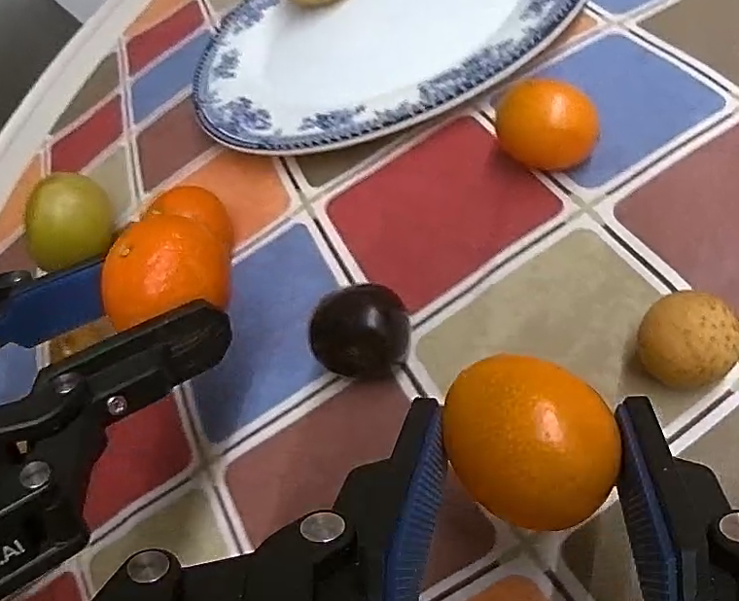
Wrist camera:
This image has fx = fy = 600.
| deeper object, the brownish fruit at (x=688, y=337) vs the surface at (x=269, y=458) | The surface at (x=269, y=458) |
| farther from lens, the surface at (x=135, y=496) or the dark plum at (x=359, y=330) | The surface at (x=135, y=496) |
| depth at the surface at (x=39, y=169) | 37.0 centimeters |
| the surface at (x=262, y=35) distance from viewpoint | 31.3 centimeters |
